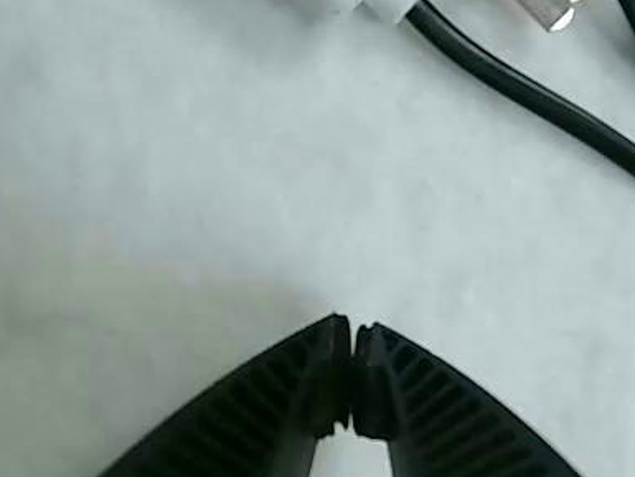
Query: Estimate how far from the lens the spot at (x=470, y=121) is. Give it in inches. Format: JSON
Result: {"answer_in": 5.8}
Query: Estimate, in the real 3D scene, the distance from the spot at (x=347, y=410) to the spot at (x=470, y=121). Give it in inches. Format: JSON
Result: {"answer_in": 2.5}
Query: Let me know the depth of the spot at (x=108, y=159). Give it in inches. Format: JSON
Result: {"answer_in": 5.6}
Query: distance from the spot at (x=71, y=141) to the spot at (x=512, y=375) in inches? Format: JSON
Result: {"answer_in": 3.7}
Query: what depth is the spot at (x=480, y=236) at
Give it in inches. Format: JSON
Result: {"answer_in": 5.8}
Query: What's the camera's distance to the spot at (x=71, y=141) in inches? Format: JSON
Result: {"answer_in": 5.6}
